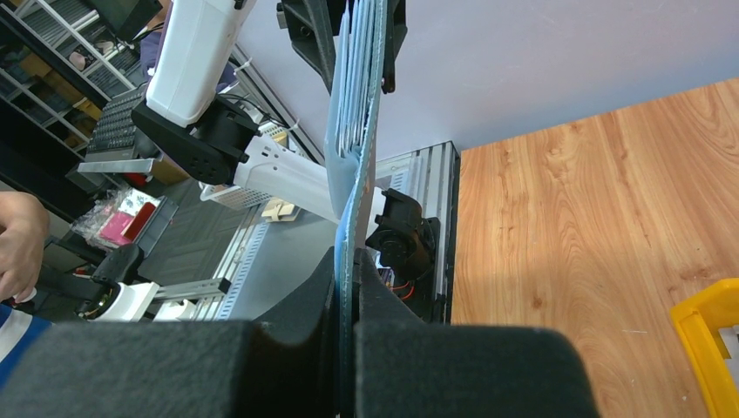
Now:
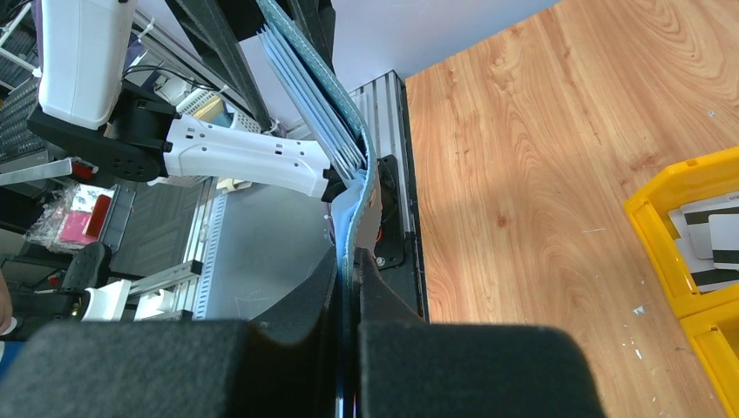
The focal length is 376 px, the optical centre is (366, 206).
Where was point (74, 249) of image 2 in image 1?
[109, 247]
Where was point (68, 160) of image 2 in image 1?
[150, 160]
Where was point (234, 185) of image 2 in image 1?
[279, 216]
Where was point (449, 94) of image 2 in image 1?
[501, 172]
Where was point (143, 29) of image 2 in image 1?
[240, 64]
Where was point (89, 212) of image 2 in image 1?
[132, 216]
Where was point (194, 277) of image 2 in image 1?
[220, 294]
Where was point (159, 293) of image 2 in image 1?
[183, 303]
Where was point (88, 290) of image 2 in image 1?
[119, 284]
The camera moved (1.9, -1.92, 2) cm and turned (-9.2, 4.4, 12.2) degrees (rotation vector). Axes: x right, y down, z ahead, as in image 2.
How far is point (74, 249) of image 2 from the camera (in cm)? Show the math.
Match in image 1: (109, 247)
Lens distortion: small
With the camera's turn undone = (109, 247) rotated by (9.2, -4.4, -12.2) degrees = (78, 246)
Parallax in x = 78 - 74 = 4 px, too small to triangulate
Depth ≈ 296.4 cm
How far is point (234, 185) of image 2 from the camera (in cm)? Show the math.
Match in image 1: (279, 216)
Lens distortion: small
With the camera's turn undone = (279, 216) rotated by (9.2, -4.4, -12.2) degrees = (245, 177)
Parallax in x = 245 - 234 = 11 px
Pixels from centre = 245 - 366 = -121 px
Depth = (focal length × move right - pixels from centre × move ahead) / parallax = (376 × 1.9 - (-121) × 2) / 11 = (714.4 - (-242)) / 11 = 956.4 / 11 = 86.9 cm
